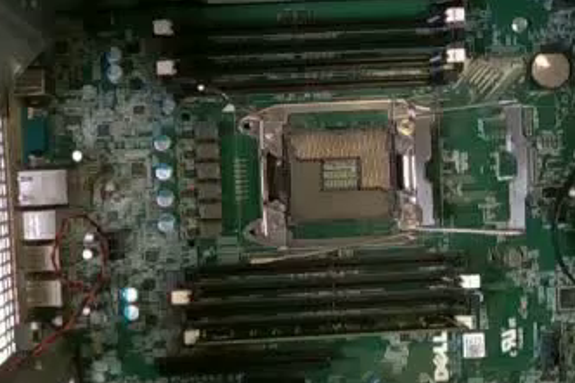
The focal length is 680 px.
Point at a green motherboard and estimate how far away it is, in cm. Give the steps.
Position in the image: (165, 155)
Edges: (58, 261), (552, 248)
Apparent size = √((552 - 58)² + (261 - 248)²) = 494 px
Real size ≈ 26.5 cm
Depth = focal length × real size / apparent size = 680 × 26.5 / 494 = 36.5 cm
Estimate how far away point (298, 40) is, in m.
0.360
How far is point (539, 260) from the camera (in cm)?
36.7
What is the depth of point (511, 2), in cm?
36.3
